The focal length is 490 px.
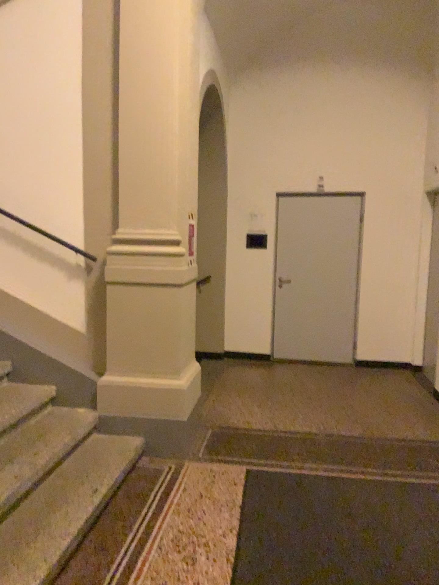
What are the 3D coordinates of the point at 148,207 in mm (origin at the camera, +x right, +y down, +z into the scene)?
(-462, -516, 3217)

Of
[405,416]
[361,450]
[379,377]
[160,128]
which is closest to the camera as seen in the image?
[160,128]

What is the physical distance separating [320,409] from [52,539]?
2539mm

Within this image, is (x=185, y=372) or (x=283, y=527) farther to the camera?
(x=185, y=372)

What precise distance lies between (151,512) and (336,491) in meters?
1.09

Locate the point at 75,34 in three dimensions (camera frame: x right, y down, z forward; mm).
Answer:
(-961, -1692, 3270)

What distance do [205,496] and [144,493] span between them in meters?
0.35

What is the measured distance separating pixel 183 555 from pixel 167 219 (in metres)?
1.94

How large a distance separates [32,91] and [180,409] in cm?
242

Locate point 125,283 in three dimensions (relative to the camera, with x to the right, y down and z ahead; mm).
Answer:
(-616, -18, 3232)

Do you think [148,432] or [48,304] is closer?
[148,432]

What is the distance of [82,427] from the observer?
3.14 metres

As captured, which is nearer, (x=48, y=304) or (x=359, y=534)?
(x=359, y=534)

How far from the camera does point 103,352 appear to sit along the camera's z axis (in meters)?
3.44

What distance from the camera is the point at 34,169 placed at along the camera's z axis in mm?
3428

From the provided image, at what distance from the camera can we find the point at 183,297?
10.5 ft

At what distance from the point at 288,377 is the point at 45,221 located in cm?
279

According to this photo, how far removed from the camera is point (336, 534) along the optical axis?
7.95 ft

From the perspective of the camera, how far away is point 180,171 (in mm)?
3180

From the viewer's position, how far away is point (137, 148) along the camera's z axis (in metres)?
3.21

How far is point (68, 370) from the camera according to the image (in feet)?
11.0

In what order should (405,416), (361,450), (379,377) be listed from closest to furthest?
(361,450) → (405,416) → (379,377)

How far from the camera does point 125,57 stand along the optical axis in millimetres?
3168
